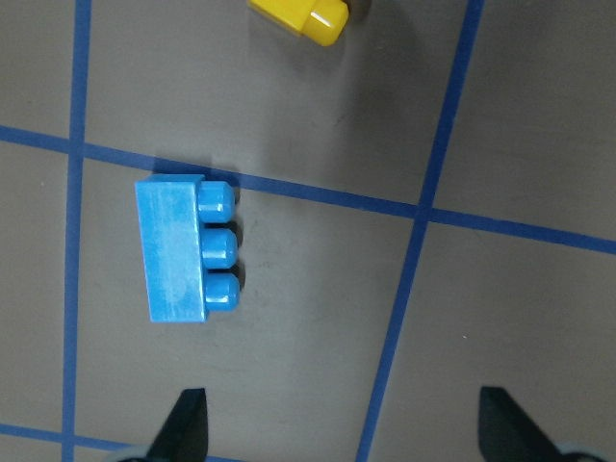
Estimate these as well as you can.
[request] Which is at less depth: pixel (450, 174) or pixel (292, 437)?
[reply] Pixel (450, 174).
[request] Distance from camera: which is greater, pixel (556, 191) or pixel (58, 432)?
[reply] Pixel (58, 432).
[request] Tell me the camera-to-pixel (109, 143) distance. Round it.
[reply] Around 0.30 meters.
